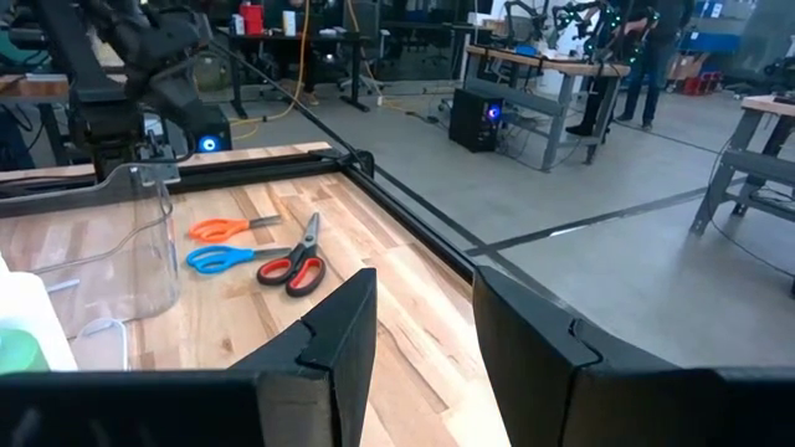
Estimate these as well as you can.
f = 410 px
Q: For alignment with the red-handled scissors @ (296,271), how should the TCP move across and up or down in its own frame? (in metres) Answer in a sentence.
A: You'd move 0.128 m left and 0.167 m down.
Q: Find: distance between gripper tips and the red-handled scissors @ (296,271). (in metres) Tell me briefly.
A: Something like 0.394 m.
